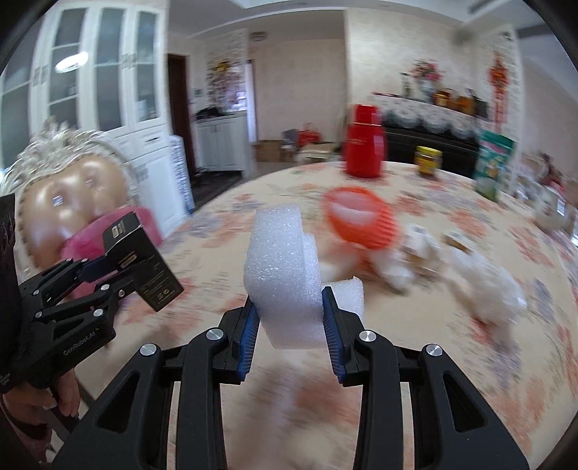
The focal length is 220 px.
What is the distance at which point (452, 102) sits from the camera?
165.5cm

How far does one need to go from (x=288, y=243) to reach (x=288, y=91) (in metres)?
4.294

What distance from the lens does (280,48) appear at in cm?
298.1

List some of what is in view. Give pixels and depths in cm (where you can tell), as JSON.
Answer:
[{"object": "padded chair", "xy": [68, 195]}, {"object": "pink bag", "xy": [104, 226]}, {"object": "small carton", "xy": [458, 242], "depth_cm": 32.2}, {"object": "black box", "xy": [140, 257], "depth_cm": 14.7}]

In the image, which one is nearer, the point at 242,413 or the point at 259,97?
the point at 242,413

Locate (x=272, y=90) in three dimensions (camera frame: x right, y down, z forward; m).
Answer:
(-0.353, -2.788, 3.504)

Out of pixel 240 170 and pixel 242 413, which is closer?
pixel 242 413

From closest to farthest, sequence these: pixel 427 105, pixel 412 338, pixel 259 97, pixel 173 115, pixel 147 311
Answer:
pixel 412 338 < pixel 147 311 < pixel 427 105 < pixel 173 115 < pixel 259 97

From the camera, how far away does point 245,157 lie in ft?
10.437

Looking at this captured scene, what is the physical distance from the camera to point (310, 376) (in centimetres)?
17.4

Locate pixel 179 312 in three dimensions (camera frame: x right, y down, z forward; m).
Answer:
(-0.137, 0.090, 0.237)

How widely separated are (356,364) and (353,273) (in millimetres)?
238

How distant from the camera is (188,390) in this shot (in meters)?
0.047

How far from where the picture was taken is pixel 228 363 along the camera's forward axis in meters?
0.064

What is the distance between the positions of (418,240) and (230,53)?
12.291 ft

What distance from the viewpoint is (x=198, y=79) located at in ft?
8.687

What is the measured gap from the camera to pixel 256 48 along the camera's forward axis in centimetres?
306.1

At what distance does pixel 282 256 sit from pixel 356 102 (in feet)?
9.234
